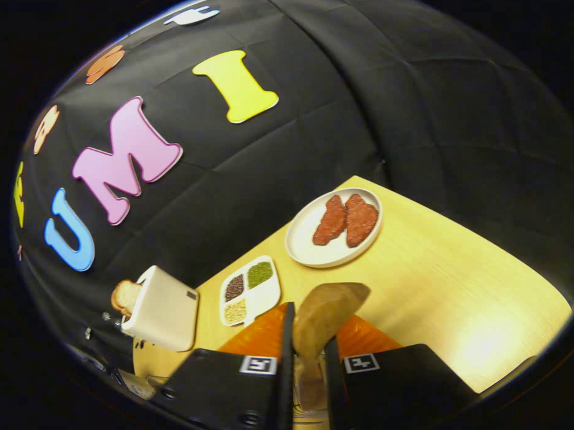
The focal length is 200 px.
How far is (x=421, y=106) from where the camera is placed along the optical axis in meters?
0.426

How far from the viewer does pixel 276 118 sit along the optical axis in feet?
1.771

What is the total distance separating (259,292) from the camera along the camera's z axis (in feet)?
1.140

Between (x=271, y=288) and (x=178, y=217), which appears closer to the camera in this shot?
(x=271, y=288)

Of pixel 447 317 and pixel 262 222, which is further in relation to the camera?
pixel 262 222

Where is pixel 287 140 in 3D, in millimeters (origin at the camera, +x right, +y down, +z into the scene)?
(-4, -264, 574)

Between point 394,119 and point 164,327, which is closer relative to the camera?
point 164,327

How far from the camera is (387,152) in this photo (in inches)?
25.83

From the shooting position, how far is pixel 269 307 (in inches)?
12.13

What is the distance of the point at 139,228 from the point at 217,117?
17.64 inches

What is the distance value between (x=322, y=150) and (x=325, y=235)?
1.278ft

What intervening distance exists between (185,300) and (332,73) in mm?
934

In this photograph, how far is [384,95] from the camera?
1.601 ft

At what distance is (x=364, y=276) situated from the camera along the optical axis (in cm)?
26.4

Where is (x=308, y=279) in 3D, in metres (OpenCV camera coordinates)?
(0.036, 0.126, 0.324)

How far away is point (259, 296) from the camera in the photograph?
0.341m

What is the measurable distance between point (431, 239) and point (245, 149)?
1.728ft

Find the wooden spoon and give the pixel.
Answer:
(322,318)
